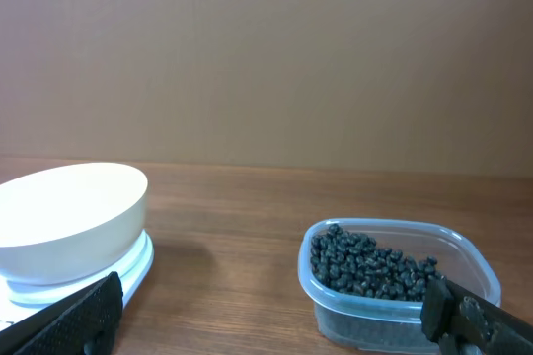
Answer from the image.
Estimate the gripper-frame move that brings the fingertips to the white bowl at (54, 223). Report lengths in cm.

left: 26.4, then down: 13.3, then forward: 24.2

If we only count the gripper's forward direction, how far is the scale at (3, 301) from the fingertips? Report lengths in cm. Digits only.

15.1

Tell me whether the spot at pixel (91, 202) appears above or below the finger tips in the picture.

Above

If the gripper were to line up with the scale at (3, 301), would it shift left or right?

left

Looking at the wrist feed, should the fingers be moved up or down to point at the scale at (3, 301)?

down

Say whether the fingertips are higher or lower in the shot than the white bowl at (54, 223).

Lower

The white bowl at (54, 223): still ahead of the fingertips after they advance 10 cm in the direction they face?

Yes

